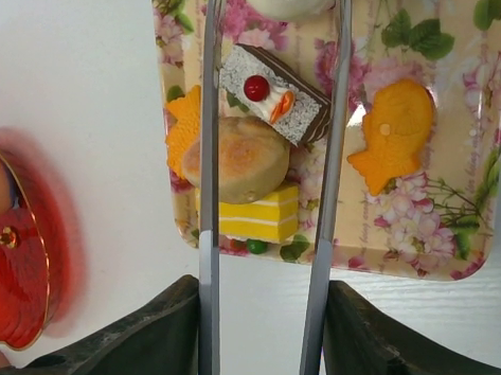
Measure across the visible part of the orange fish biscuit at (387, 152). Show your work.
Real span ≈ 6.4 cm
Opposite edges: (370, 194), (416, 82)
Span in the image = √((416 - 370)² + (194 - 82)²) = 121 px
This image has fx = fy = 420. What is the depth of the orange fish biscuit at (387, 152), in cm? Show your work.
Depth = focal length × real span / span in the image = 420 × 6.4 / 121 = 22.2 cm
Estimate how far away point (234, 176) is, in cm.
22.5
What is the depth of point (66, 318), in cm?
45.1
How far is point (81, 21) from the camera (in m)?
0.34
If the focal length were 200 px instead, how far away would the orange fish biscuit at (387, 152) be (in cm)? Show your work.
Depth = focal length × real span / span in the image = 200 × 6.4 / 121 = 10.6 cm
